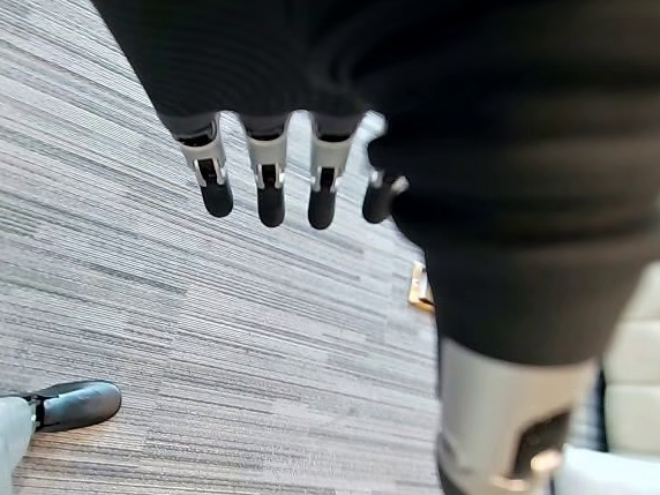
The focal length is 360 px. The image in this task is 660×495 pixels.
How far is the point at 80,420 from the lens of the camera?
1.621 ft

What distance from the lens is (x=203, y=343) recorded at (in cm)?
61.5

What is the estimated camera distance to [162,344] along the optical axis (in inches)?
23.54

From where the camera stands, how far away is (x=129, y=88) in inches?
27.04

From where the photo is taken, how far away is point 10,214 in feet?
1.799

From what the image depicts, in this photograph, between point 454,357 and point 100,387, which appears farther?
point 100,387

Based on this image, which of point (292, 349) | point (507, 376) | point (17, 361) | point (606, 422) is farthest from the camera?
point (606, 422)

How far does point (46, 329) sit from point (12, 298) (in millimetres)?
64

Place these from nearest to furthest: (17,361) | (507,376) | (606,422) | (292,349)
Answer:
(507,376) < (17,361) < (292,349) < (606,422)

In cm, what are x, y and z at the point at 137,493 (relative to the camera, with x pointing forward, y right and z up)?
(52.6, -29.6, -37.9)

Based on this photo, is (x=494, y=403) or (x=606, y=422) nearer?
(x=494, y=403)

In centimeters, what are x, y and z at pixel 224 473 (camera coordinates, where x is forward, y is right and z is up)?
(58.7, -18.0, -38.6)

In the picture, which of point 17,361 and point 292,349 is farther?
point 292,349

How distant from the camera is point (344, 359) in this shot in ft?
2.431

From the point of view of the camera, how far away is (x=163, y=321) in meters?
0.610

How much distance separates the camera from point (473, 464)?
2.66 inches

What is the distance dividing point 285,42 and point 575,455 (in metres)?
1.303

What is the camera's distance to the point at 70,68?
2.110 feet

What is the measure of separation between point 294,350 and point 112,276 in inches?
13.49

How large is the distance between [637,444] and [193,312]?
1309mm

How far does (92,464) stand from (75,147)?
50.3 cm

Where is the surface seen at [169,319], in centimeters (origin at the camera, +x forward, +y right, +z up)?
(61.4, -27.8, -12.4)

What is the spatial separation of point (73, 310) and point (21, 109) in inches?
13.09
